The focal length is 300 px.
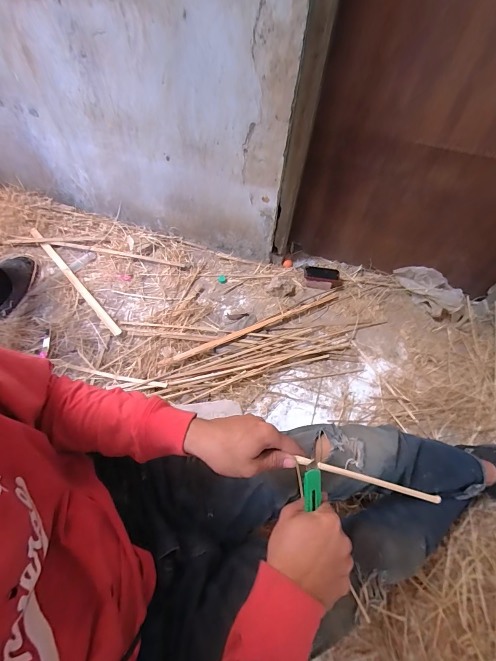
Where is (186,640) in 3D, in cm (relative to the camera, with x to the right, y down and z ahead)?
(-7.7, 38.6, 36.9)

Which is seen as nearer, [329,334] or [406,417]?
[406,417]

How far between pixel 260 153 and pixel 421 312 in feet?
2.73

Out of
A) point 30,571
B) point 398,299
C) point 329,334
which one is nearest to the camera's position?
point 30,571

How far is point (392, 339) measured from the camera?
107.9cm

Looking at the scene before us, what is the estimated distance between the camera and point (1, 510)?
25.3 centimetres

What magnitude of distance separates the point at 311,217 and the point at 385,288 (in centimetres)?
41.4

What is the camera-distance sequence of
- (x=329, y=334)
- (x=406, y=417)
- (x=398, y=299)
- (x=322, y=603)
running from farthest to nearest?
(x=398, y=299)
(x=329, y=334)
(x=406, y=417)
(x=322, y=603)

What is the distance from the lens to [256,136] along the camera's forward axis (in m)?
0.85

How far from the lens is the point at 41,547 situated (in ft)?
0.98

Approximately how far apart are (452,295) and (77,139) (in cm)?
150.7

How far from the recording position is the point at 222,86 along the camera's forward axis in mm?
798

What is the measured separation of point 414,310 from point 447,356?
227 mm

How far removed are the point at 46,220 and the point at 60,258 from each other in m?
0.24

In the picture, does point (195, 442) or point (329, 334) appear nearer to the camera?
point (195, 442)

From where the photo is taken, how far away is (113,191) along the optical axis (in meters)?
1.23

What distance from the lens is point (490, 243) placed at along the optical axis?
1.02m

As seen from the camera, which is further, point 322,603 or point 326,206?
point 326,206

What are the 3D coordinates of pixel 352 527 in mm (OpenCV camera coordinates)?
(182, 344, 518)

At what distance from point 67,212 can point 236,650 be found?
157.2 cm

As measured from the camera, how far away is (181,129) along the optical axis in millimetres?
924

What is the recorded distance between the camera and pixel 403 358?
3.401ft

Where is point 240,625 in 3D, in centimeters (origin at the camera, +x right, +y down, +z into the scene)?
(-0.8, 30.6, 30.9)
